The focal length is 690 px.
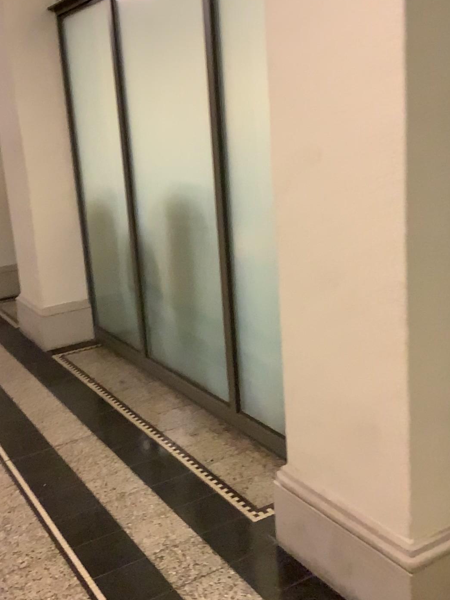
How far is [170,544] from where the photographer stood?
2.44 metres

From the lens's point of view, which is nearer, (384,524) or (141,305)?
(384,524)

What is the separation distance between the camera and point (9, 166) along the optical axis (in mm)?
4364

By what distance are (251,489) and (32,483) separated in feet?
3.03

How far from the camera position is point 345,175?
1.81 m

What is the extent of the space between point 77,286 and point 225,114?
2.21 meters

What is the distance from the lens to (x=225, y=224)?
3.03m

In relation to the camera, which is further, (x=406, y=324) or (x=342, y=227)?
(x=342, y=227)

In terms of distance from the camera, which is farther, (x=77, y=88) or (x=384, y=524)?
(x=77, y=88)

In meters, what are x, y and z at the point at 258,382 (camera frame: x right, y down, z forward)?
(0.14, 0.36, 3.03)

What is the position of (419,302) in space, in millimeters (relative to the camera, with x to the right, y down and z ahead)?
(496, 5, 1778)

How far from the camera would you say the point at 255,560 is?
7.64 ft

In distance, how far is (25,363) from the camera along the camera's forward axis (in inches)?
172

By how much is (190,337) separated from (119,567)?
1390 millimetres

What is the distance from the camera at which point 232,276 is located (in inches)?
121

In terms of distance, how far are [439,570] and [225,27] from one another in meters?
2.09

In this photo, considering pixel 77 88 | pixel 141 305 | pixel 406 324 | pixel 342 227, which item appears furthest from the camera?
pixel 77 88

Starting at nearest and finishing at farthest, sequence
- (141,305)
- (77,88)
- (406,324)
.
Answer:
(406,324), (141,305), (77,88)

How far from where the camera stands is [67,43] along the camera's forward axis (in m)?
4.30

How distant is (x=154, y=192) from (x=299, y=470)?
5.95ft

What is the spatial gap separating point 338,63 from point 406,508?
1189 millimetres

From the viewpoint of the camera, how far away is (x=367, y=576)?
2024 millimetres

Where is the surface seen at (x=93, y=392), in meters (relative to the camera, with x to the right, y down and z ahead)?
(-0.73, 0.52, 3.85)
